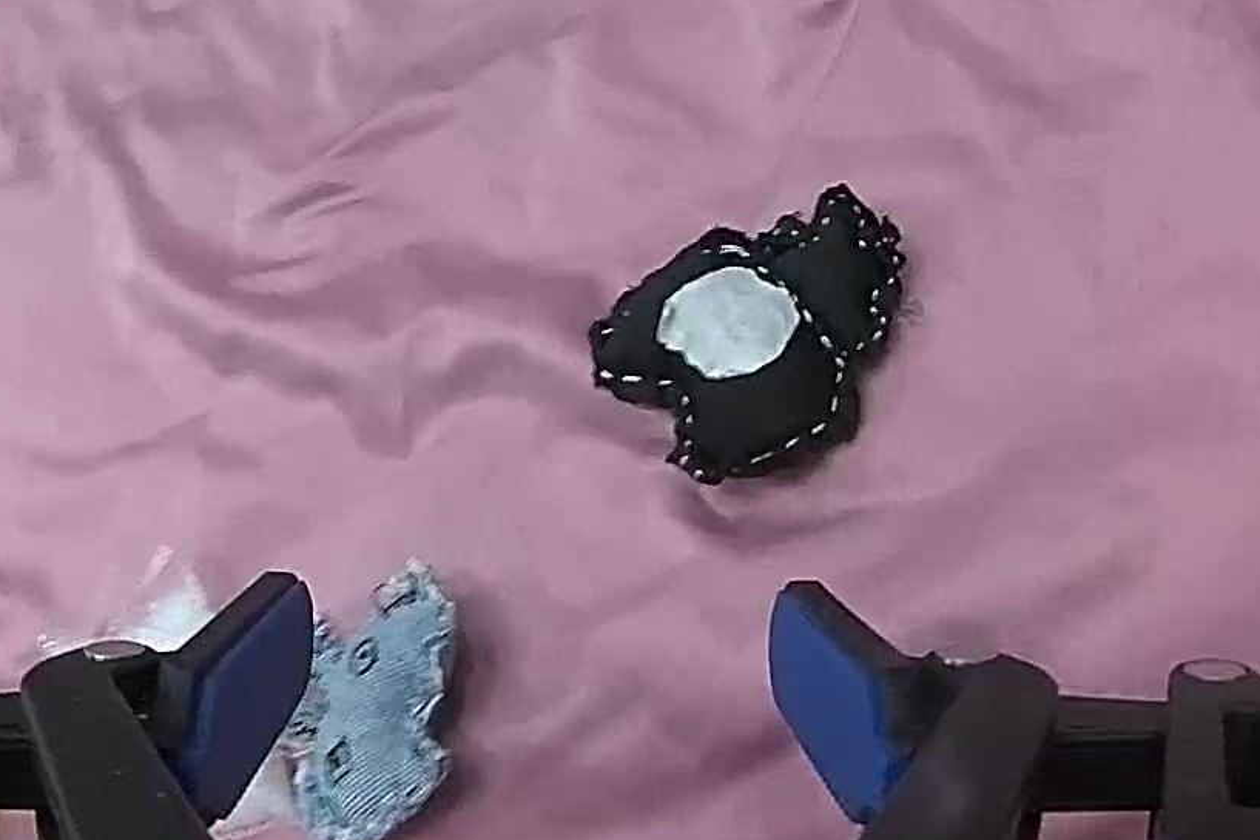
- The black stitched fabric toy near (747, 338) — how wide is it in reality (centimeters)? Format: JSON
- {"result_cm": 6.4}
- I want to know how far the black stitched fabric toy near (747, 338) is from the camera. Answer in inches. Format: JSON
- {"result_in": 9.0}
